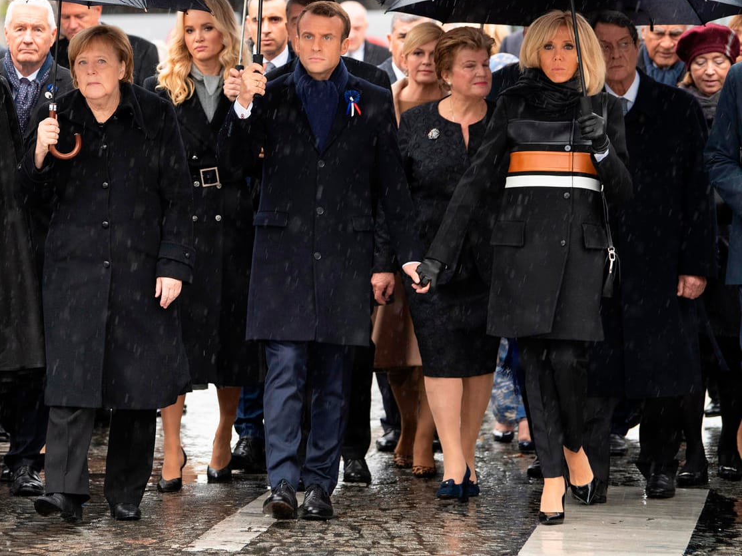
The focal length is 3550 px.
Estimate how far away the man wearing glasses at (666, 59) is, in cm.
2087.5
